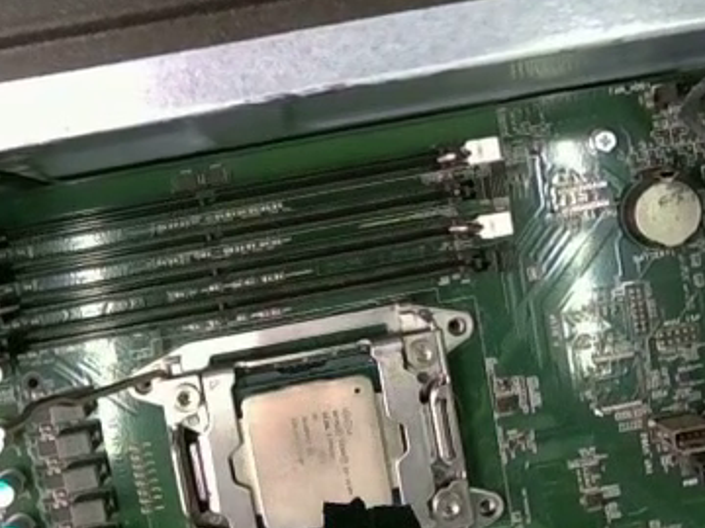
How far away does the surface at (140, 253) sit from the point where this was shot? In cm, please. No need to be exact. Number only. 22
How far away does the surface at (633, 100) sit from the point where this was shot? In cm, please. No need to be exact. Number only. 23
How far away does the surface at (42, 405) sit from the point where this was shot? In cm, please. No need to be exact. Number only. 22
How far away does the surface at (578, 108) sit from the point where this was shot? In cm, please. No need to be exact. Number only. 23
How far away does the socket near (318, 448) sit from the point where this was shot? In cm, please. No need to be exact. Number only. 23
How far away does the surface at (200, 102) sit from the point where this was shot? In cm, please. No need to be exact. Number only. 8
